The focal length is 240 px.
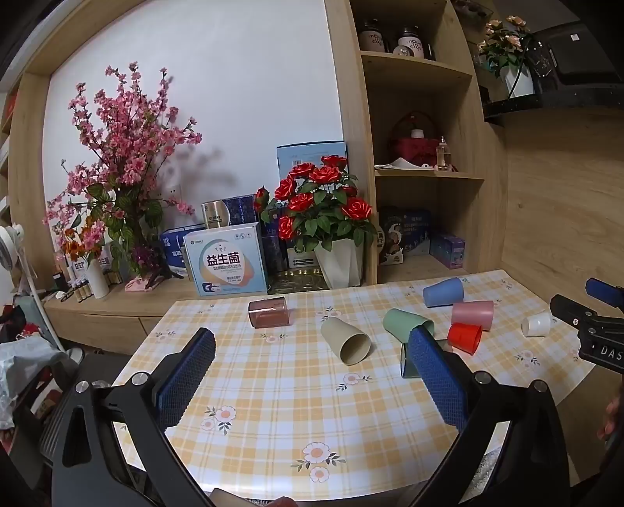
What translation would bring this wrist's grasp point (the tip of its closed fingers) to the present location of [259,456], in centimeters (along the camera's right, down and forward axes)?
(-7.5, 25.8, 12.9)

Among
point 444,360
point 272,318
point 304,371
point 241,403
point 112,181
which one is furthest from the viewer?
point 112,181

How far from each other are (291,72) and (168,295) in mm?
1086

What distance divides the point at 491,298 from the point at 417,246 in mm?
465

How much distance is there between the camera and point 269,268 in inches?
37.13

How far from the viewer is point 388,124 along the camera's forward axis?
852mm

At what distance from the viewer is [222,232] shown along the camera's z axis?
2.504 feet

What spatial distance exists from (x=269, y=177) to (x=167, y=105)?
0.669 meters

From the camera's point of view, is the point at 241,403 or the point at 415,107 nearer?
the point at 241,403

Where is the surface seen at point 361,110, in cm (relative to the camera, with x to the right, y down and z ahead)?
(14.3, -41.4, 56.6)

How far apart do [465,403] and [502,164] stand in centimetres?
90.5

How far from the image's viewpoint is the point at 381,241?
0.906 meters

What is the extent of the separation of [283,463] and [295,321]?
0.379m

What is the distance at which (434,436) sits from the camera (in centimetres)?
25.3

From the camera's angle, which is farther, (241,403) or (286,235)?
(286,235)

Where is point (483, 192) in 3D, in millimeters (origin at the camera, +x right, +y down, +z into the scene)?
(589, -228, 642)

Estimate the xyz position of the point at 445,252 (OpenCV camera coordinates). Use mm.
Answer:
(544, -28, 862)

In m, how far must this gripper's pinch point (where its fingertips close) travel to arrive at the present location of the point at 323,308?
0.534

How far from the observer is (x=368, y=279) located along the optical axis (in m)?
0.769

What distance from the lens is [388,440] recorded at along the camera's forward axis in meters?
0.269

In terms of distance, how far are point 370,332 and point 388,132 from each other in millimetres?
794

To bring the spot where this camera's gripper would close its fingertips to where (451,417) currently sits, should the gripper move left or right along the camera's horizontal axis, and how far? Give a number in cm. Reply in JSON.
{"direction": "right", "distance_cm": 5.2}

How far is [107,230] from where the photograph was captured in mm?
910

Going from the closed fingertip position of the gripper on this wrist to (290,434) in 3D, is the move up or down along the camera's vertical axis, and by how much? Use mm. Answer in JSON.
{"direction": "down", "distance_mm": 238}

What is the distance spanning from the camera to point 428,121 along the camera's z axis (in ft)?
2.650

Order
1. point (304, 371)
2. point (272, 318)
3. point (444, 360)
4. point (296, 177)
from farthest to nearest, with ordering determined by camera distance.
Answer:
1. point (296, 177)
2. point (272, 318)
3. point (304, 371)
4. point (444, 360)
